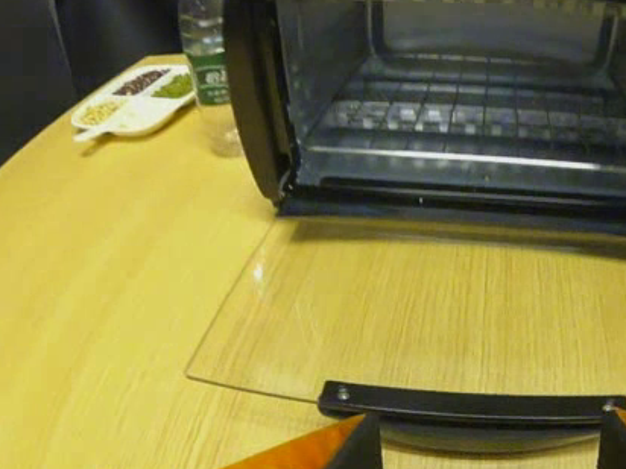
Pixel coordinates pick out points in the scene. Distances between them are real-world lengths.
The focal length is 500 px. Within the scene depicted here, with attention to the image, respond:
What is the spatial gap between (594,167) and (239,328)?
251mm

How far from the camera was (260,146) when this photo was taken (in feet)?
1.014

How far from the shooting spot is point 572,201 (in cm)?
26.5

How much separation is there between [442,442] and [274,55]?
0.245m

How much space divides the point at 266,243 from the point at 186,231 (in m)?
0.071

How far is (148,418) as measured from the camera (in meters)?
0.249

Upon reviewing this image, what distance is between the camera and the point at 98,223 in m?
0.395

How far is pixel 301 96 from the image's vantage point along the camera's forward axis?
1.021 ft

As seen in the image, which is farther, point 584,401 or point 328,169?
point 328,169

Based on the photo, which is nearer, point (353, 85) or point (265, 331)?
point (265, 331)

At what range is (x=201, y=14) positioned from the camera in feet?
1.136

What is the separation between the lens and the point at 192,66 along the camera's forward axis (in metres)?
0.379

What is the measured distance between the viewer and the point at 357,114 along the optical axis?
1.165 feet

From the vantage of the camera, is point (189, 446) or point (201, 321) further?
point (201, 321)

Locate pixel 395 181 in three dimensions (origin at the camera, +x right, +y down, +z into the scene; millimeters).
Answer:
(53, -39, 307)

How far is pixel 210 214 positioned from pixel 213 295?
0.290ft

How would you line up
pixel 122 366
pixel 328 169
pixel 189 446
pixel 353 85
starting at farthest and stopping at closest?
1. pixel 353 85
2. pixel 328 169
3. pixel 122 366
4. pixel 189 446

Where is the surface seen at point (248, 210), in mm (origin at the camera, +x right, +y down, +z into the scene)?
(-51, -20, 371)

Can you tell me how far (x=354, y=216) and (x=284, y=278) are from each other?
64 mm

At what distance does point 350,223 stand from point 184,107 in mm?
306

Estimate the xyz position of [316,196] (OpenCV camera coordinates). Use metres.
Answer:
(0.002, -0.028, 0.323)

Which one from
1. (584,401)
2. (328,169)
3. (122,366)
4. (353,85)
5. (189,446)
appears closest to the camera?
(584,401)

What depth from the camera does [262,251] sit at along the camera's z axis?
334 mm
